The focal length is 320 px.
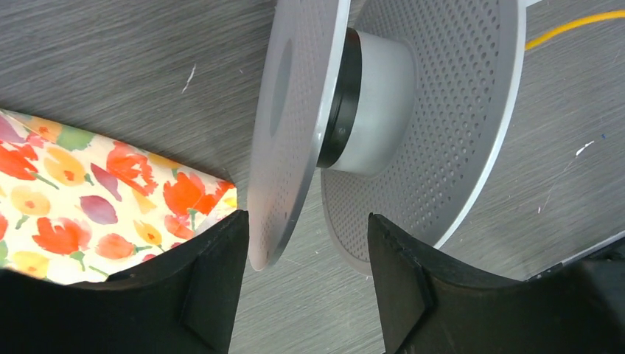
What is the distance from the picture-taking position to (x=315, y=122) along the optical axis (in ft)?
0.315

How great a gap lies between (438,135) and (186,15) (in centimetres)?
21.6

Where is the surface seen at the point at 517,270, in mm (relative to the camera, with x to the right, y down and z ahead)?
(269, 120, 414)

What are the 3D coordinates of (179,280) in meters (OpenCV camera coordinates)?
(-0.030, 0.023, 0.071)

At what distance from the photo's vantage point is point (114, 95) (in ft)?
0.816

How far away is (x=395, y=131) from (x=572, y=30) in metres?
0.319

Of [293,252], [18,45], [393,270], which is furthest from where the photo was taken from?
[293,252]

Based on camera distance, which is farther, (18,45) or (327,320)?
(327,320)

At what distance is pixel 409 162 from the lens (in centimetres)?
15.2

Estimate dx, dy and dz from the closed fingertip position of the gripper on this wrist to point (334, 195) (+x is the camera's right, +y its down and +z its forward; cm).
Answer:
(1.7, -0.6, 7.0)

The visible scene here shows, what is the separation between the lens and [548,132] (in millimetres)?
363

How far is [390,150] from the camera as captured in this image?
16.4 cm

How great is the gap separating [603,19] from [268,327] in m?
0.488

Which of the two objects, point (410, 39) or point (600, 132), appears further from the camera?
point (600, 132)

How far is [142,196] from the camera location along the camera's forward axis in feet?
0.846

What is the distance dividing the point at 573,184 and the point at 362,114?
388 millimetres

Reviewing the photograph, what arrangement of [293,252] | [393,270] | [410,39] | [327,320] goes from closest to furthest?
[393,270] → [410,39] → [293,252] → [327,320]

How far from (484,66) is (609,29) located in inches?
14.37

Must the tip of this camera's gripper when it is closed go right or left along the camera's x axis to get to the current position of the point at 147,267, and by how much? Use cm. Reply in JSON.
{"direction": "left", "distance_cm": 4.0}

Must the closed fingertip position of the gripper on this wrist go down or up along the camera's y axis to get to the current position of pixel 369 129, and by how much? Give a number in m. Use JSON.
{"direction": "up", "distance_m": 0.042}

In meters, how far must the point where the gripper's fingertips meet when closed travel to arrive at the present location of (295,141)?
0.044

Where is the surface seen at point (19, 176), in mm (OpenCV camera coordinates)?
(-220, -2, 237)

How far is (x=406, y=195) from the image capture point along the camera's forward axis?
0.496ft

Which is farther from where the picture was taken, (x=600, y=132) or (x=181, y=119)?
(x=600, y=132)

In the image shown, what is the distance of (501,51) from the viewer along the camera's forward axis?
110 mm

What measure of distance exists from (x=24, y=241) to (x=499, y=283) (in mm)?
325

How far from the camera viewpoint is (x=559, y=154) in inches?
14.78
